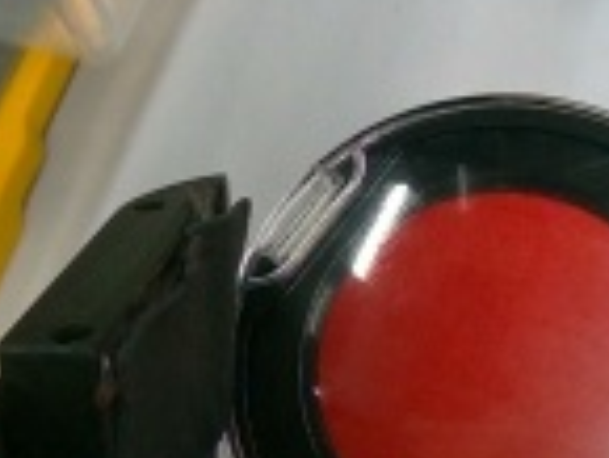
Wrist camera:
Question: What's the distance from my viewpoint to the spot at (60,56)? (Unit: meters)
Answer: Estimated at 0.339m.

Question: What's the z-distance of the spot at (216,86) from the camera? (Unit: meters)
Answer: 0.347m or so.

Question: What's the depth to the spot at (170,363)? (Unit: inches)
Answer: 3.0in.

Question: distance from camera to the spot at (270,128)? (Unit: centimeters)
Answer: That's 33.7cm.

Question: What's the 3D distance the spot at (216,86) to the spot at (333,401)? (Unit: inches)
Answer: Estimated: 10.7in.

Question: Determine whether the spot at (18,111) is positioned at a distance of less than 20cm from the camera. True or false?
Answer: false

